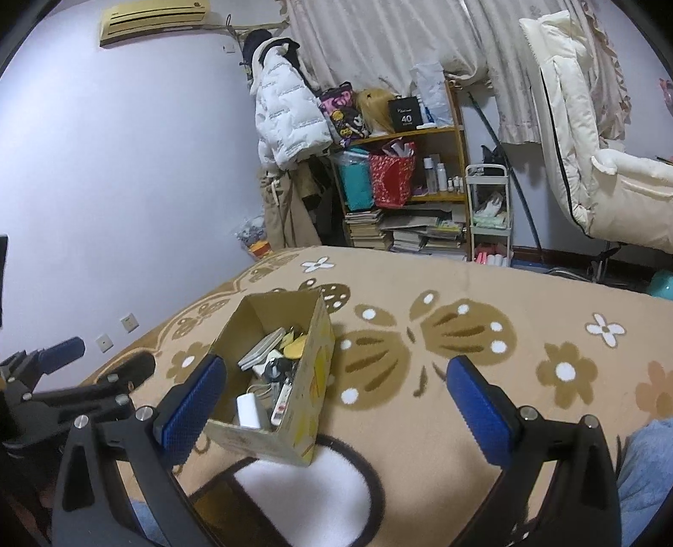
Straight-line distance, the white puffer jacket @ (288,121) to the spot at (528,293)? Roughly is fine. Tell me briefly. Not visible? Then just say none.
About 43 inches.
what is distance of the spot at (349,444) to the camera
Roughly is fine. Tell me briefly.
11 inches from the camera.
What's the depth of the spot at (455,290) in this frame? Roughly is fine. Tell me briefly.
Estimated at 19 inches.
